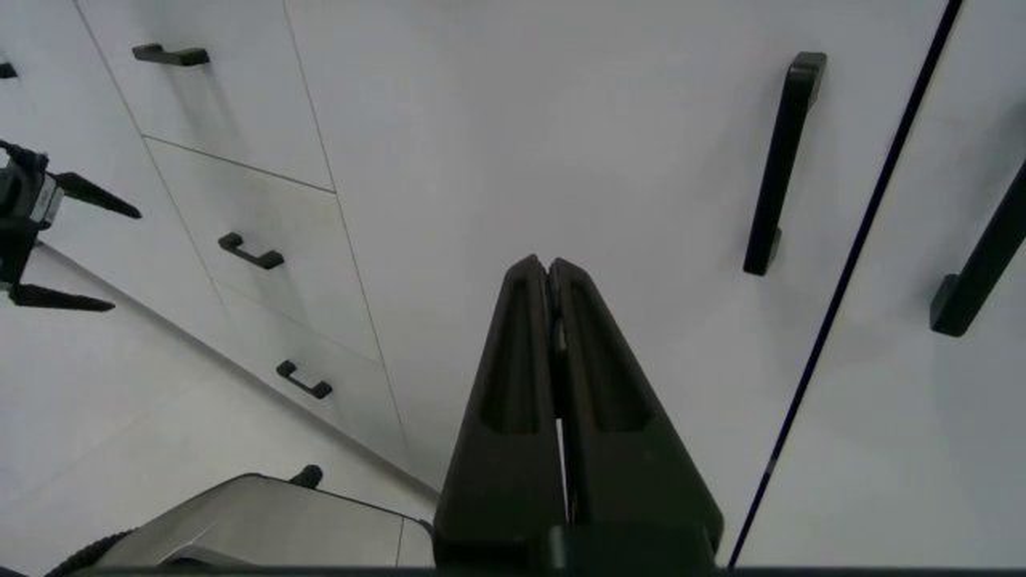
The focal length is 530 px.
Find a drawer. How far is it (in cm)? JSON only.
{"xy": [282, 215], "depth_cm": 54.6}
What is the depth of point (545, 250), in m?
0.360
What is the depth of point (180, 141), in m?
0.598
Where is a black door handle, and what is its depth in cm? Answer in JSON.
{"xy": [807, 66], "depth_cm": 20.0}
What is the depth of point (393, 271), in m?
0.482
